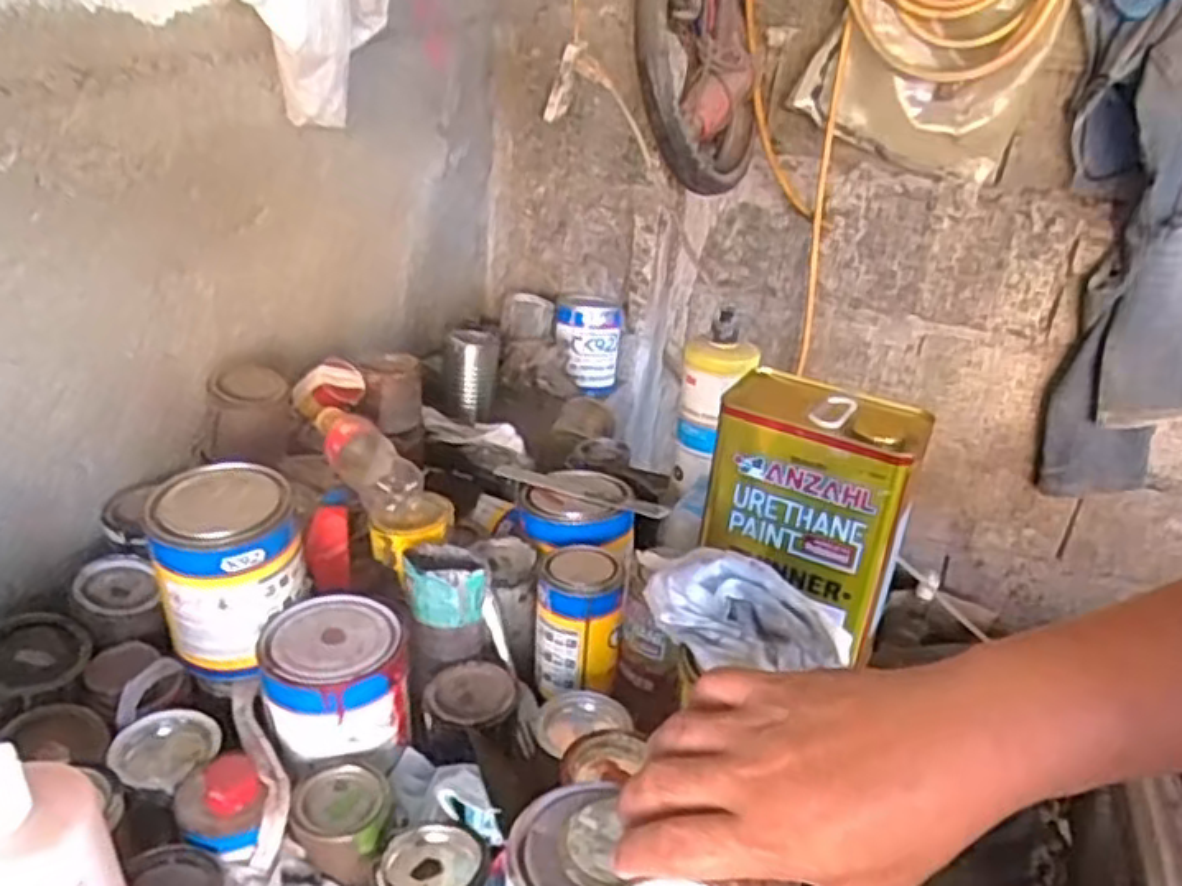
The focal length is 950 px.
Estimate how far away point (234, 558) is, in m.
0.674
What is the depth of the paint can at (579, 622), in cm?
80.9
